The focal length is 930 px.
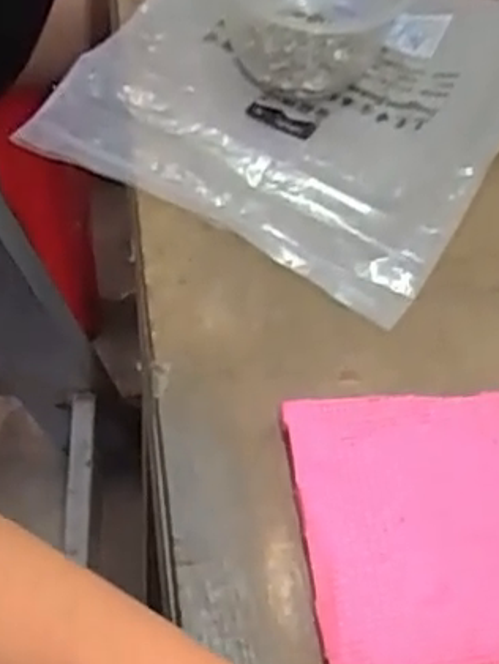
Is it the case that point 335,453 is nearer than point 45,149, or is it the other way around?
point 335,453

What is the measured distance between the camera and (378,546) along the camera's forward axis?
0.400 m

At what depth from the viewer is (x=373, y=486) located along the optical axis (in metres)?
0.415

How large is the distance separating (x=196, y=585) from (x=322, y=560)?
0.056 meters

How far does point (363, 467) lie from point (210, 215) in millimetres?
171

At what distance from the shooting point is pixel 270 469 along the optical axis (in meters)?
0.429

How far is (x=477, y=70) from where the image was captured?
58.8cm

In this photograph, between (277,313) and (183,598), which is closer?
(183,598)

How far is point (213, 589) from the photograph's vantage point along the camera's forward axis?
0.393 m

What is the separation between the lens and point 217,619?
15.08 inches

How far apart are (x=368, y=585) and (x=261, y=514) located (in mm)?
59

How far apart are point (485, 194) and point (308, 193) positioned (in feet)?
0.327

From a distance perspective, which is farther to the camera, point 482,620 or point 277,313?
point 277,313

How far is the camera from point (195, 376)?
0.462 m

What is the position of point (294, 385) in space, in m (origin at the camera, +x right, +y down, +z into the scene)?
(0.022, 0.027, 0.462)

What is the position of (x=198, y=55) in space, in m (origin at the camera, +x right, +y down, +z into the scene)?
(-0.031, -0.161, 0.592)

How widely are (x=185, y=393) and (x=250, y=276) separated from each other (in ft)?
0.251

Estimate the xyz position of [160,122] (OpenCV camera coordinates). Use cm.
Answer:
(-5.1, -11.6, 55.3)

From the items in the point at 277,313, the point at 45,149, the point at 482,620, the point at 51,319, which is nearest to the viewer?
the point at 482,620

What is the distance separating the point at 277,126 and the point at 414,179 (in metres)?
0.085

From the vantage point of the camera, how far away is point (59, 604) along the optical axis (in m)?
0.306

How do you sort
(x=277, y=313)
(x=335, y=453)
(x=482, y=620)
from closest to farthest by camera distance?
(x=482, y=620) < (x=335, y=453) < (x=277, y=313)

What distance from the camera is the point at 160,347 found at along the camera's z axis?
46.9cm
